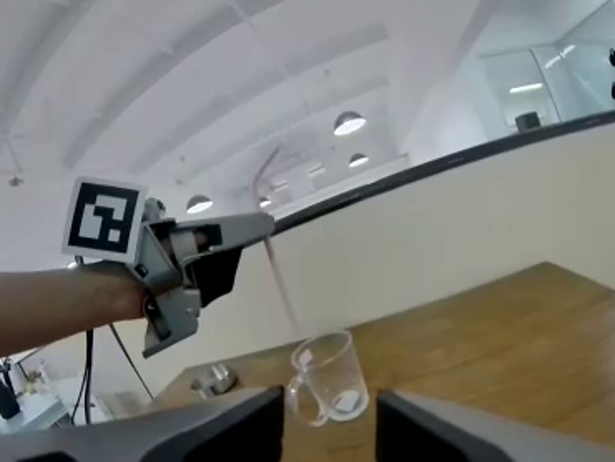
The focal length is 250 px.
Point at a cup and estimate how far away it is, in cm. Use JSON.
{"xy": [329, 379], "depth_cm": 28.2}
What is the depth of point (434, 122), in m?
3.667
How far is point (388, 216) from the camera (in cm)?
50.6
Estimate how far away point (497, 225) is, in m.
0.468
